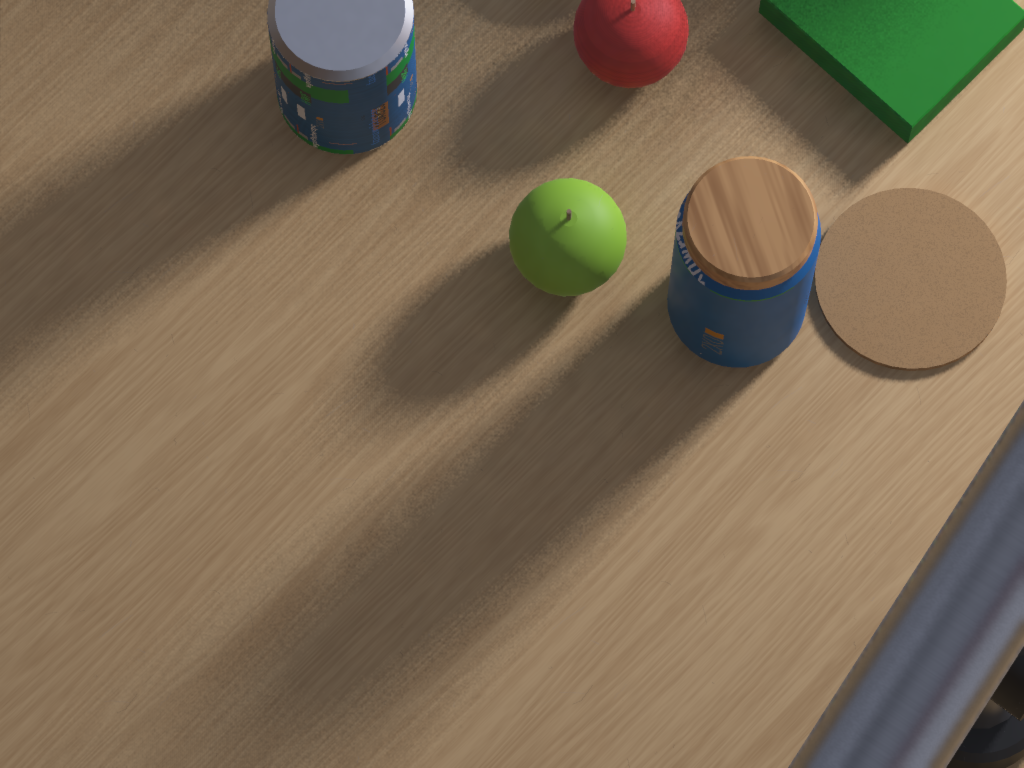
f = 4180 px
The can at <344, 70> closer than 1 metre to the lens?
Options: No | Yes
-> No
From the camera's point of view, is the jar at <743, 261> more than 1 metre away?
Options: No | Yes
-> Yes
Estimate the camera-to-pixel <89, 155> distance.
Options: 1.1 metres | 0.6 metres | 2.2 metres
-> 2.2 metres
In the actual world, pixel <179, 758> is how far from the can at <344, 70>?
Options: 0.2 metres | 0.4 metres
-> 0.4 metres
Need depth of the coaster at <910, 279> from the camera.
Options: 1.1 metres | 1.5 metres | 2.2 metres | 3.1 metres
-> 2.2 metres
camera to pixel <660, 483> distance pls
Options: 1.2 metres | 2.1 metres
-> 2.1 metres
